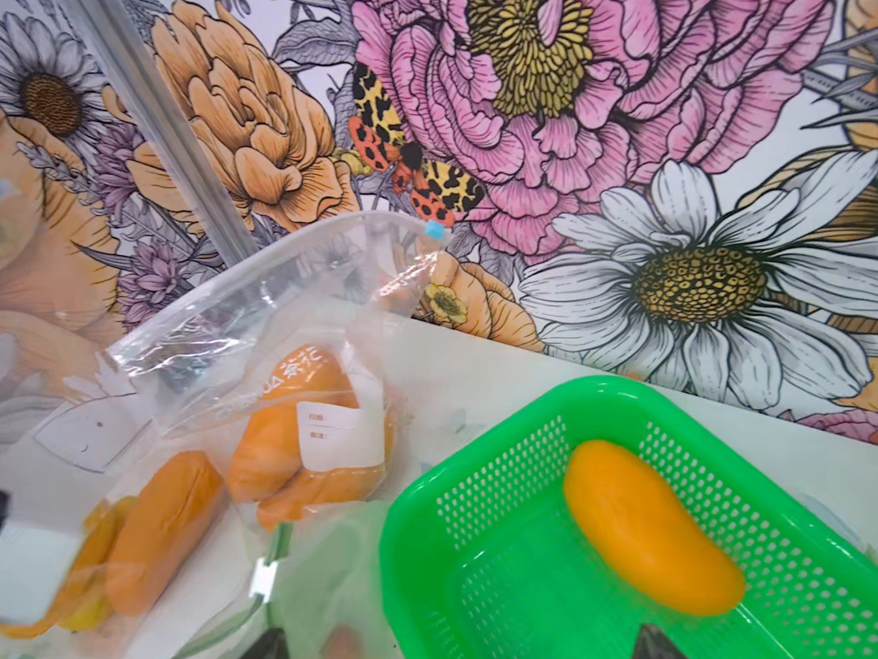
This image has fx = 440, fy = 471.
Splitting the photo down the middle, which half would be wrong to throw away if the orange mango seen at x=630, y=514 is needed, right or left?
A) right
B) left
A)
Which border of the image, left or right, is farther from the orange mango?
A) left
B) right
A)
